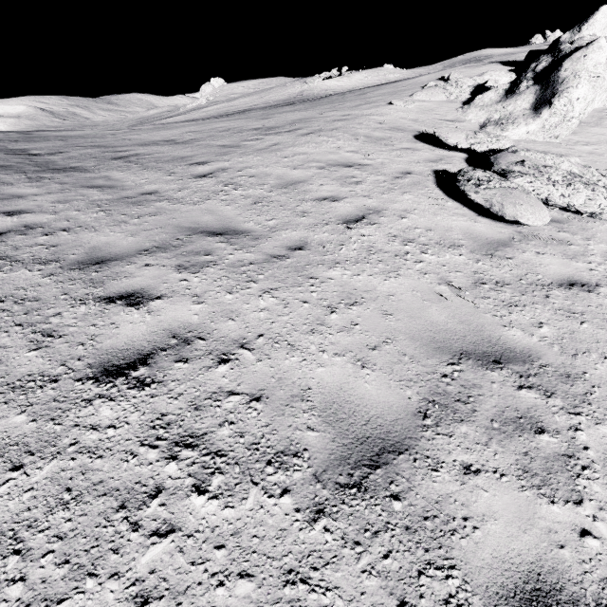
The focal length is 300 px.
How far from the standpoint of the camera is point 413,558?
5.89 feet

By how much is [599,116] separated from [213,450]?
16.7 m

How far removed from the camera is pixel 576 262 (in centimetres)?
466

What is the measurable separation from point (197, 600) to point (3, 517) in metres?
1.30

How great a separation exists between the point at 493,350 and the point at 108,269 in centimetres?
468

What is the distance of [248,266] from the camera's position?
13.4 feet

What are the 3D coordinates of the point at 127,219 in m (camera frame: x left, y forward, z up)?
(3.10, 5.34, 1.48)

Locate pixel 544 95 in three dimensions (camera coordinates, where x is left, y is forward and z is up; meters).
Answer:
(-7.54, 9.48, 6.50)

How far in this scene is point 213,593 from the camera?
163 centimetres

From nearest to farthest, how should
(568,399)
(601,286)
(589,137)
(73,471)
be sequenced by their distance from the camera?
(73,471) → (568,399) → (601,286) → (589,137)

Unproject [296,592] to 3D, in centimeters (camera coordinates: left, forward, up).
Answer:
(4, 165, -157)

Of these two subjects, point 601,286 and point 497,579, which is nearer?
point 497,579

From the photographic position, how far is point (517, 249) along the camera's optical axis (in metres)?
4.82

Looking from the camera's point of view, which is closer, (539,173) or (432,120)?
(539,173)

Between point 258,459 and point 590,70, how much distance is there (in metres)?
13.3

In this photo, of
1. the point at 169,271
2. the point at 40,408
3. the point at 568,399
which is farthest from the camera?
the point at 169,271

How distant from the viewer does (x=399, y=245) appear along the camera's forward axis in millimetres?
4707

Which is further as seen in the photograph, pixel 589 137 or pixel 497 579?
pixel 589 137

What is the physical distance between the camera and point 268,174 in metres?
7.05

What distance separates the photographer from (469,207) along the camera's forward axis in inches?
230

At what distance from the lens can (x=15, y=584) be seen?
5.28 ft

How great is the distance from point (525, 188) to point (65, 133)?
23.3 meters

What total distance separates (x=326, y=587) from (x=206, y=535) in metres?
0.75
